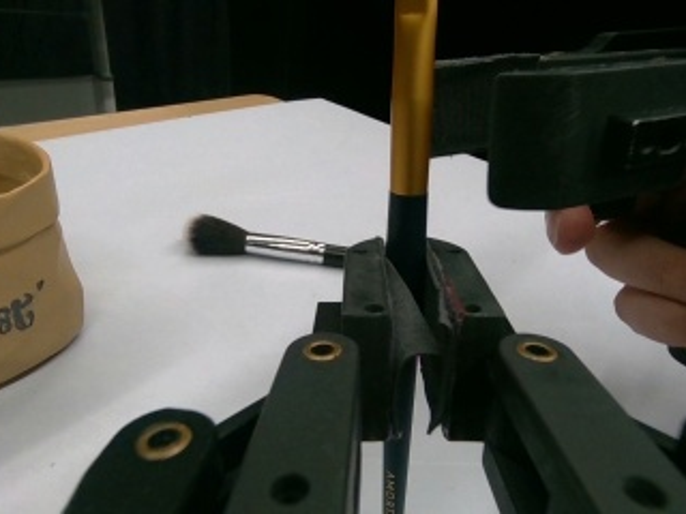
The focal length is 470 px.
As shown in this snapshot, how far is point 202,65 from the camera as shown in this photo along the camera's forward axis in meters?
2.102

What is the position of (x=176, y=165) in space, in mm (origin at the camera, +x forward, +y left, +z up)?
(368, 130, 71)

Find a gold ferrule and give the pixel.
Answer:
(412, 97)

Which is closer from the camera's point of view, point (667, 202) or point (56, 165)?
point (667, 202)

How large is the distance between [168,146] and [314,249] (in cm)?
20.1

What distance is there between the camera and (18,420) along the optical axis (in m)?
0.169

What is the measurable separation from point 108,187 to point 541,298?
0.969 feet

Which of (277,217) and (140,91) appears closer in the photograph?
(277,217)

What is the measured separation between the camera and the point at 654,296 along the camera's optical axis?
0.170 m

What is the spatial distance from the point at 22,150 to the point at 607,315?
31.0 cm

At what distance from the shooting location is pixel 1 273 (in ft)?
0.520

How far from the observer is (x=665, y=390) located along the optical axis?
0.228 metres

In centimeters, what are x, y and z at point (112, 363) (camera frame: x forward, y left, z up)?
(19.7, 9.6, -4.4)

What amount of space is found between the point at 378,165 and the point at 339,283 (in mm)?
193

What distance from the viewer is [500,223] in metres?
0.362

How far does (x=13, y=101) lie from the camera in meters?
1.417

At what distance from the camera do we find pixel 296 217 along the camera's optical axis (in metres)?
0.325

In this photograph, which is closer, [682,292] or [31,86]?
[682,292]
